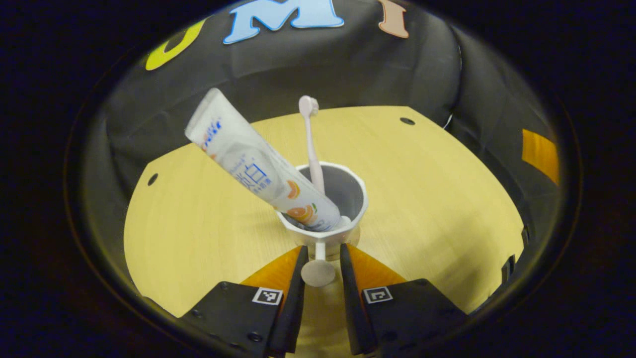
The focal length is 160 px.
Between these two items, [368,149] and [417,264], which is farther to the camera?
[368,149]

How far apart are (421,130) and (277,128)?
46.6cm

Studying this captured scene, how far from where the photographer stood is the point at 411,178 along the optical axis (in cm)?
29.2

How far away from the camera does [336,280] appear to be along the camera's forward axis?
17.3cm

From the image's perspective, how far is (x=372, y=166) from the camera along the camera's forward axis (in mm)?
313

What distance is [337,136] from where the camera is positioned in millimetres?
386

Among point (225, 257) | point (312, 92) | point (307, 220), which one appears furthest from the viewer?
point (312, 92)

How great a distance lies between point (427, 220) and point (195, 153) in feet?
2.04

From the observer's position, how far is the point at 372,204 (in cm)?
25.3

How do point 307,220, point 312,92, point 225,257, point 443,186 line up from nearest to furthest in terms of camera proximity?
point 307,220
point 225,257
point 443,186
point 312,92

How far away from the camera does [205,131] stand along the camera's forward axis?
0.07m

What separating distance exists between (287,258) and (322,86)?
1.752 feet

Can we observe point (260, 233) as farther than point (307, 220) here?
Yes

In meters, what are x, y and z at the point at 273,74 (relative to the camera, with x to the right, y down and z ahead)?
(-0.137, -0.366, 0.354)

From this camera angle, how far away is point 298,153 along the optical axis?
13.55 inches

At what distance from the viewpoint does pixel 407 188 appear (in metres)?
0.27

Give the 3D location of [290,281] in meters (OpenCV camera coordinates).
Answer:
(-0.018, 0.069, 0.081)

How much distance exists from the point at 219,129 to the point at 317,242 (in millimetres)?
120

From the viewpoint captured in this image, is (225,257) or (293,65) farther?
(293,65)

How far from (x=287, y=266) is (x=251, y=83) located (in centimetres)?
51.7

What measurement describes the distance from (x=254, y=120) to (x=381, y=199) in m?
0.48

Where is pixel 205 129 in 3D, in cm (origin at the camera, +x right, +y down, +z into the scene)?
(-6.8, -3.7, 7.3)

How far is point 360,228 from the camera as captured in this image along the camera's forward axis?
0.737 ft
